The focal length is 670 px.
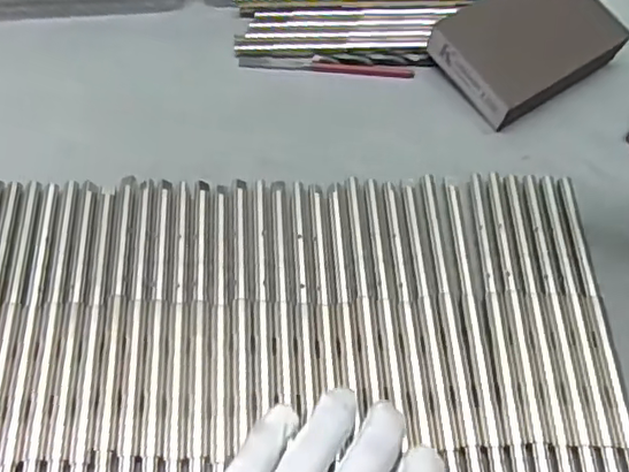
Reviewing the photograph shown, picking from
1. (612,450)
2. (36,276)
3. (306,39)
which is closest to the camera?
(612,450)

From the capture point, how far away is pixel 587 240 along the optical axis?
0.350m

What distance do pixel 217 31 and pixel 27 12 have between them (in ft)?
0.391

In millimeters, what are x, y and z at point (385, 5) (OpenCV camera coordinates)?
(45, -147, 426)

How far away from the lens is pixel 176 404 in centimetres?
29.8

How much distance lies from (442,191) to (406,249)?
4.3cm

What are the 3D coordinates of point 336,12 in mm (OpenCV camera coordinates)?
(14, -143, 426)

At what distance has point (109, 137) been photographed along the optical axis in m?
0.371

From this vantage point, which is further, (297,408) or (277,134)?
(277,134)

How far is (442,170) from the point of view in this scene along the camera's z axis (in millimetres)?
370

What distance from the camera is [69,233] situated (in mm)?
342

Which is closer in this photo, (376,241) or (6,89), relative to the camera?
(376,241)

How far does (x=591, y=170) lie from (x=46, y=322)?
29.8 cm

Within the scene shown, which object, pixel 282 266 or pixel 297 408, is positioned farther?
pixel 282 266

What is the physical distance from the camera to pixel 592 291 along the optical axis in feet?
1.090

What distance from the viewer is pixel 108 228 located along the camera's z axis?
1.129 ft

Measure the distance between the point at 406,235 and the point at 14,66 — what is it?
252 mm

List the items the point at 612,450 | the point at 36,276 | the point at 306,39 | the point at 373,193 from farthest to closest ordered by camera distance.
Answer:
the point at 306,39, the point at 373,193, the point at 36,276, the point at 612,450

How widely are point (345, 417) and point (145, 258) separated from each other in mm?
129

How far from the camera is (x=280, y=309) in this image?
0.323 metres

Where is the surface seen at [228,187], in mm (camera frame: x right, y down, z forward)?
(-47, -26, 359)

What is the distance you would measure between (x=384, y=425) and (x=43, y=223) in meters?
0.200

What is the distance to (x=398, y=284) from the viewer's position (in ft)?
1.091
